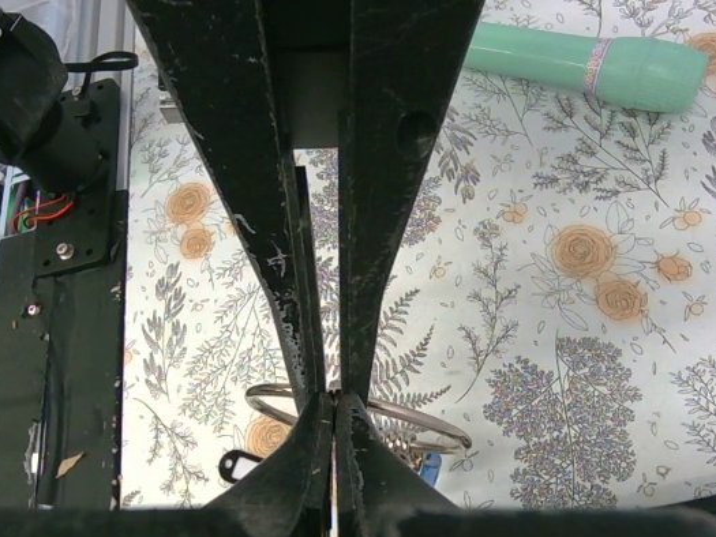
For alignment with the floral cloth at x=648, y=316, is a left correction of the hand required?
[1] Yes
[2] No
2

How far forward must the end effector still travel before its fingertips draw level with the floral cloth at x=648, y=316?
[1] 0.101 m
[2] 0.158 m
2

